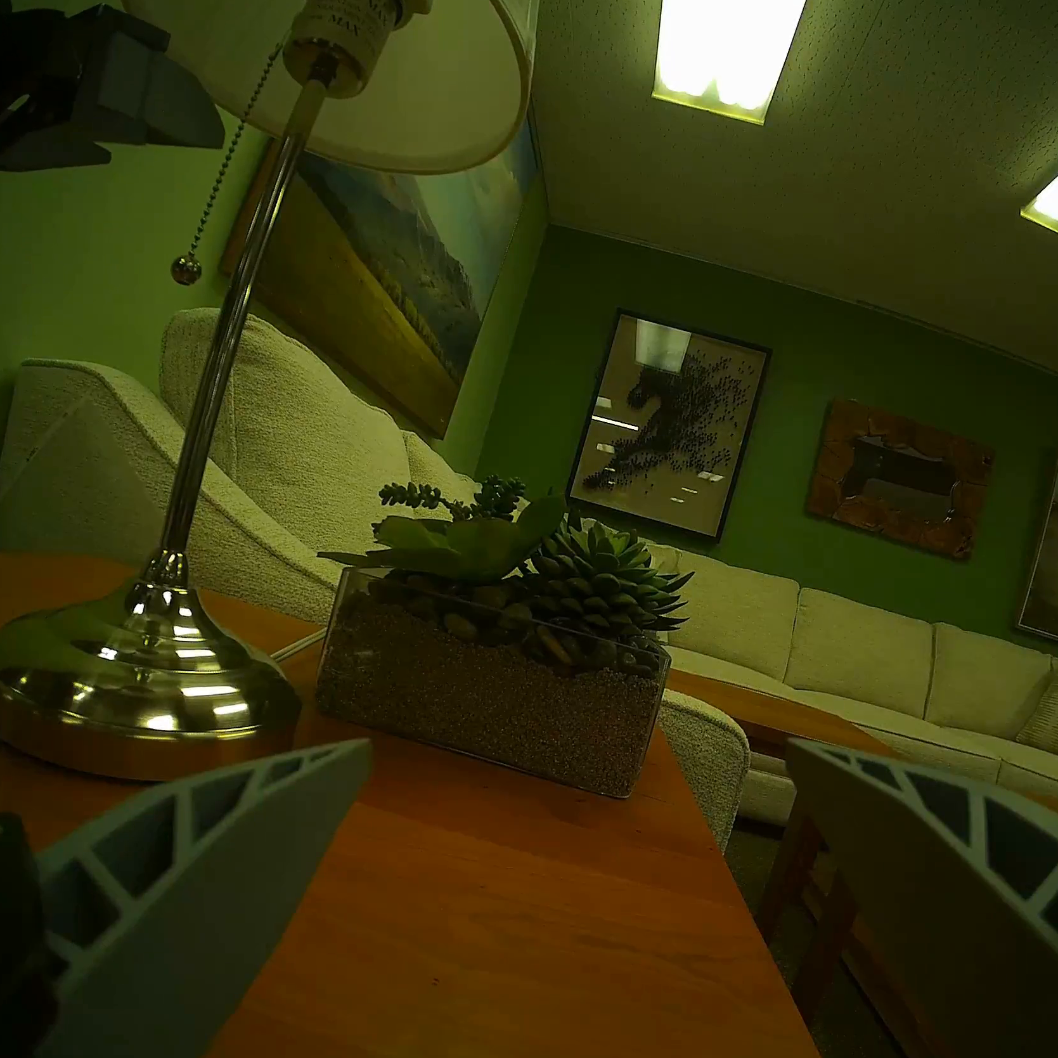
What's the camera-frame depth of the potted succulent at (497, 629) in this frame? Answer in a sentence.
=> The potted succulent at (497, 629) lies at roughly 355 mm from the camera.
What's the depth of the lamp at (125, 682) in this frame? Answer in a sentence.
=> The lamp at (125, 682) lies at roughly 234 mm from the camera.
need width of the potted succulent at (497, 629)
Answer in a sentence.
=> The breadth of the potted succulent at (497, 629) is about 198 mm.
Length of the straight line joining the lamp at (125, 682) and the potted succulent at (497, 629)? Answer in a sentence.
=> The potted succulent at (497, 629) lies at a distance from the lamp at (125, 682) of about 185 mm.
